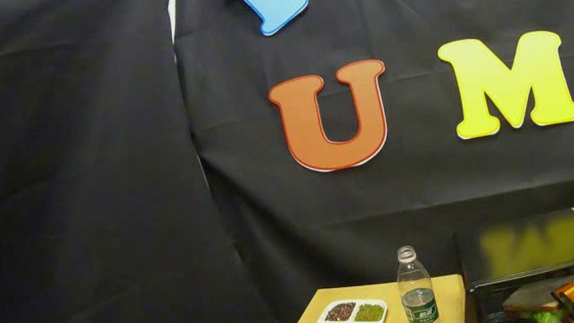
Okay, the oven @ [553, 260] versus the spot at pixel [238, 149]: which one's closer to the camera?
The oven @ [553, 260]
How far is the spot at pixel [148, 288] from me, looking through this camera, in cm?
69.0 centimeters
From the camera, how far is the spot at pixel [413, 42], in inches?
28.4 inches
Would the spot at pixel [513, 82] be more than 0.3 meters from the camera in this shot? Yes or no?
Yes
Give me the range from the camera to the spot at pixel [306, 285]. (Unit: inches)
34.7 inches
